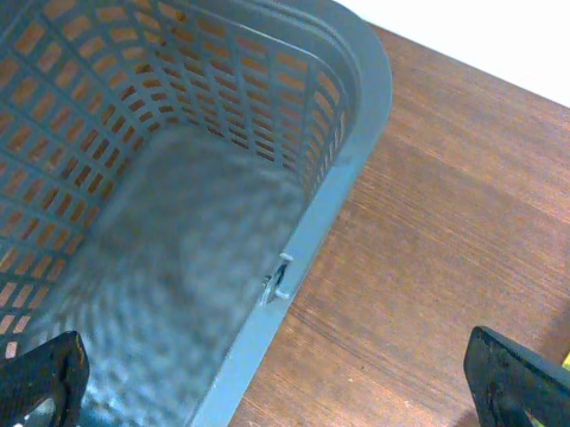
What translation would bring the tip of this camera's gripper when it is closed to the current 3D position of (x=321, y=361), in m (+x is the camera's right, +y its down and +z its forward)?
(0.045, 0.139, 0.355)

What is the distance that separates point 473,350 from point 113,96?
16.10 inches

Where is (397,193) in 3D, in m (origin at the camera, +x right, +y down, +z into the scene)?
(0.144, -0.025, 0.497)

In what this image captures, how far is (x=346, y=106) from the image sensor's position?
0.241 m

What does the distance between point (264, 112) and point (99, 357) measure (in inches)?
13.21

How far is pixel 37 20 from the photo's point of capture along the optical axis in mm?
278

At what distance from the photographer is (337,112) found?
259mm

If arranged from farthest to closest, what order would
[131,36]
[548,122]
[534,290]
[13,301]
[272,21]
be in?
[548,122] → [534,290] → [13,301] → [131,36] → [272,21]

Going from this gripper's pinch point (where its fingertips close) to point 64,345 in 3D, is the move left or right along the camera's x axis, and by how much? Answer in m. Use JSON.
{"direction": "left", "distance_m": 0.047}

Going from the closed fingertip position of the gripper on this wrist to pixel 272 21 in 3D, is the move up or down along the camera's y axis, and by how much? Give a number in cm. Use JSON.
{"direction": "up", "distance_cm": 16.3}

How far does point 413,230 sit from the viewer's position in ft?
1.585

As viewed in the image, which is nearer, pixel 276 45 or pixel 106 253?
pixel 276 45

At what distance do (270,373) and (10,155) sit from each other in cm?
34.4

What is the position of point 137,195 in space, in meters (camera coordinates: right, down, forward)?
(-0.188, -0.023, 0.486)

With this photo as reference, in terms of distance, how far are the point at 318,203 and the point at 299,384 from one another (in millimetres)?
317

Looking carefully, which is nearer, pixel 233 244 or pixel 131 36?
pixel 131 36

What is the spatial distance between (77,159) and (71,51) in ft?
0.388

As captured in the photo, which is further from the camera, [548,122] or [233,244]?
[548,122]

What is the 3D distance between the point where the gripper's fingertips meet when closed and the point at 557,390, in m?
0.057

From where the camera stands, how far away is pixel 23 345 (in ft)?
1.454

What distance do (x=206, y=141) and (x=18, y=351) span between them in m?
0.335

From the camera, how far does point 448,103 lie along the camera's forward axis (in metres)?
0.524

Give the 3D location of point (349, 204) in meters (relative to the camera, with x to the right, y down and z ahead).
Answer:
(0.083, -0.011, 0.498)

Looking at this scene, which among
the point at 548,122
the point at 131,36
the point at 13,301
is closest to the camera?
the point at 131,36

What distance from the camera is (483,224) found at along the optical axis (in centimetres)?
47.8

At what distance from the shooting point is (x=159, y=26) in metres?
0.325

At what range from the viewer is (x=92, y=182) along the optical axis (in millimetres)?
452
